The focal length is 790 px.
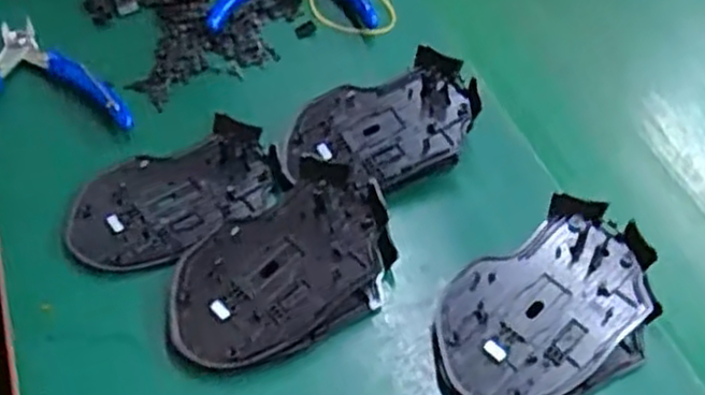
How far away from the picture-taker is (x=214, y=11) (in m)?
0.53

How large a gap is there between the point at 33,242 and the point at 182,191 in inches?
3.11

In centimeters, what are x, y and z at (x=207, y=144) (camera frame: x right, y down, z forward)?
(-8.2, -3.0, 45.1)

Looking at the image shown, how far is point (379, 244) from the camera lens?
1.283 ft

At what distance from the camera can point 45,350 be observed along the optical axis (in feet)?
1.24

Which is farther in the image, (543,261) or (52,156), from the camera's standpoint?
(52,156)

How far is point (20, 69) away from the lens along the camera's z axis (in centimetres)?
49.3

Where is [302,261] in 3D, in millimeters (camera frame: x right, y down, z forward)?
(-24, 31, 386)

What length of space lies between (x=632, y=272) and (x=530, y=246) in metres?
0.05

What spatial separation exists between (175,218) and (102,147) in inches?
2.78

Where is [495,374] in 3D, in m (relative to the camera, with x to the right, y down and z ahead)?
(0.065, 0.080, 0.359)

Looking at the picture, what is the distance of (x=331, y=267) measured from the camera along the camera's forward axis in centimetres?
38.2

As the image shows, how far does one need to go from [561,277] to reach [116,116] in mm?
262

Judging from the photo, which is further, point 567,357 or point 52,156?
point 52,156

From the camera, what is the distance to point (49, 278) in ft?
1.31

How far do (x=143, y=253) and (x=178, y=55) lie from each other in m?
0.16

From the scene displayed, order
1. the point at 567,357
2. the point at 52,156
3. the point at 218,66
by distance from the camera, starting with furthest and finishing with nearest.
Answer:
the point at 218,66, the point at 52,156, the point at 567,357

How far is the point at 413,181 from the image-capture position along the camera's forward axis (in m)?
0.44

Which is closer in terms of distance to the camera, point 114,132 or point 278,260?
point 278,260

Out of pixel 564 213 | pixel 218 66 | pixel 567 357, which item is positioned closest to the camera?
pixel 567 357

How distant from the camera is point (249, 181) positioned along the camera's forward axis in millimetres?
438

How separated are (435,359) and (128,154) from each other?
0.21 metres

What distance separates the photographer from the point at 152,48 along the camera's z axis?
51.0 cm
